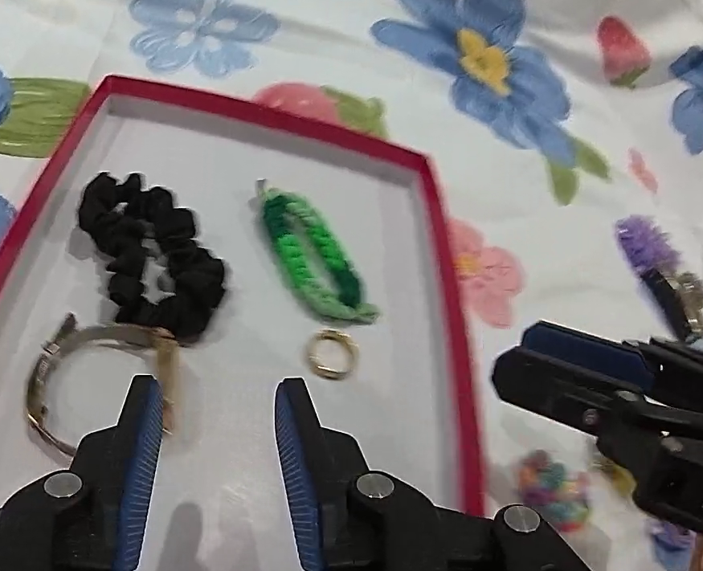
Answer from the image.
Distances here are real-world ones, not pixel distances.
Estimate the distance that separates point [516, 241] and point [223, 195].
0.211 m.
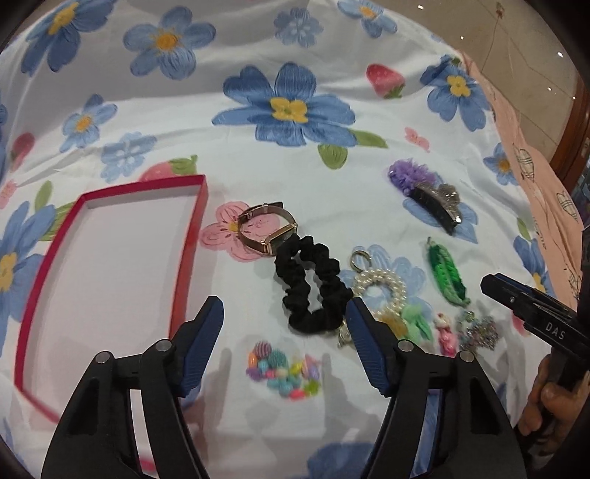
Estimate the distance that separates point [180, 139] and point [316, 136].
0.230 m.
